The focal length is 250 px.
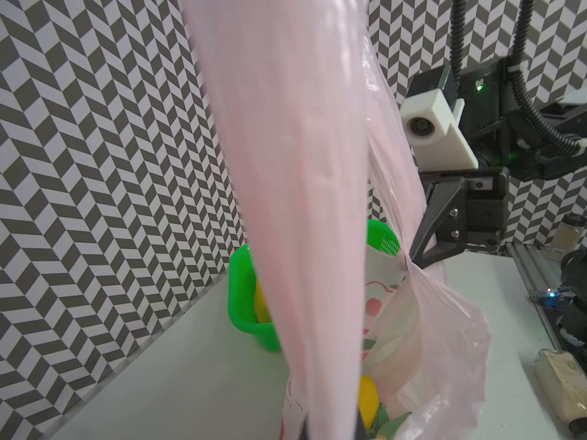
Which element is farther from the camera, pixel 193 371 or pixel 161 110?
pixel 161 110

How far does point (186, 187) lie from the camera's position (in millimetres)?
597

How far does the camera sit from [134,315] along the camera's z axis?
1.678ft

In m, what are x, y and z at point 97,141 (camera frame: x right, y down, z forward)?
(-0.303, -0.112, 0.451)

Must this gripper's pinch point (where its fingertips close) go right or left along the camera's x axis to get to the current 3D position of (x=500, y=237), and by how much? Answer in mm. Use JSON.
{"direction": "right", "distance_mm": 170}

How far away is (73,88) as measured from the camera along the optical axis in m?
0.423

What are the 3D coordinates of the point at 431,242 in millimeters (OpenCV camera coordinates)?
(124, 19, 204)

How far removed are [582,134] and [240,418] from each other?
51.5cm

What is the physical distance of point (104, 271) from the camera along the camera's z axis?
1.536 ft

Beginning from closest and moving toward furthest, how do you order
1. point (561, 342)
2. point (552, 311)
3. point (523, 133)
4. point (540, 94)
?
point (523, 133)
point (561, 342)
point (552, 311)
point (540, 94)

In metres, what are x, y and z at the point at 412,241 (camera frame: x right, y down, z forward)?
(0.097, 0.017, 0.186)

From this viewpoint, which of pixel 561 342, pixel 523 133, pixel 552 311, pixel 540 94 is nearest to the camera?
pixel 523 133

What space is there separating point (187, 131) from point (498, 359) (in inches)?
28.44

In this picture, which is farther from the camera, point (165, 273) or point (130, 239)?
point (165, 273)

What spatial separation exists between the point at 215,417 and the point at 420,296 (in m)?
0.355

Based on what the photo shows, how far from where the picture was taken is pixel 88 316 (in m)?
0.450

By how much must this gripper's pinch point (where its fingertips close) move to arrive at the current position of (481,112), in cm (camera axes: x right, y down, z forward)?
(17.1, -15.7, 13.6)

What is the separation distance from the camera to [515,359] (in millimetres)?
345

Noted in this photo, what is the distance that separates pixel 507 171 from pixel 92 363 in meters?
0.638

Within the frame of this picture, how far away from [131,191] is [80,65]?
178 millimetres

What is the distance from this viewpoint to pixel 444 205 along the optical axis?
0.619 feet

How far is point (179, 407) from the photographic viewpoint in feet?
1.258

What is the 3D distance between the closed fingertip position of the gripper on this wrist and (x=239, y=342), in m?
0.425

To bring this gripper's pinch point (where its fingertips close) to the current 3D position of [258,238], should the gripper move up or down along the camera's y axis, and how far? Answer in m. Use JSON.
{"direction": "up", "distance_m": 0.053}

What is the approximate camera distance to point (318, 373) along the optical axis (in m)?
0.071

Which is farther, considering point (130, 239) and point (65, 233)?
point (130, 239)

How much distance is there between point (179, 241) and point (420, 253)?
0.534m
